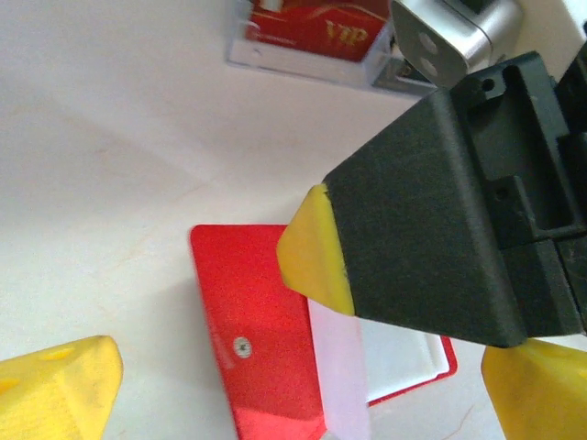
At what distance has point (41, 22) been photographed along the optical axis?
0.188 metres

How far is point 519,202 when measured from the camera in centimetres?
7.7

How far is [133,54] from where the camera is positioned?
202 millimetres

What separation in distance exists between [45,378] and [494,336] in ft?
0.297

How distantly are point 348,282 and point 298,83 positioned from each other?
0.585 ft

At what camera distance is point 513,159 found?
0.272 feet

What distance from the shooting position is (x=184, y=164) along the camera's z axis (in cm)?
19.6

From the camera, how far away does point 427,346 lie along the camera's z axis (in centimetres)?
22.0

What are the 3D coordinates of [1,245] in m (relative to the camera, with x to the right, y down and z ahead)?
(-0.130, 0.011, 0.158)

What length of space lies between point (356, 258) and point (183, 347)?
12.0cm

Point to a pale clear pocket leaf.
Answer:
[345, 367]

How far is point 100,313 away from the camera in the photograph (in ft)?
0.542

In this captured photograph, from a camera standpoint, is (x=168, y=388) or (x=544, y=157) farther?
(x=168, y=388)

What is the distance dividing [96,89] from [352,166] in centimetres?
16.4

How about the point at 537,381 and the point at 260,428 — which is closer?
the point at 537,381

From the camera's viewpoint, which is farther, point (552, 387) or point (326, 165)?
point (326, 165)

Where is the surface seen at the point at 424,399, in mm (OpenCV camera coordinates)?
(77, 106, 212)

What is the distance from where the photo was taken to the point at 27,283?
0.520 feet
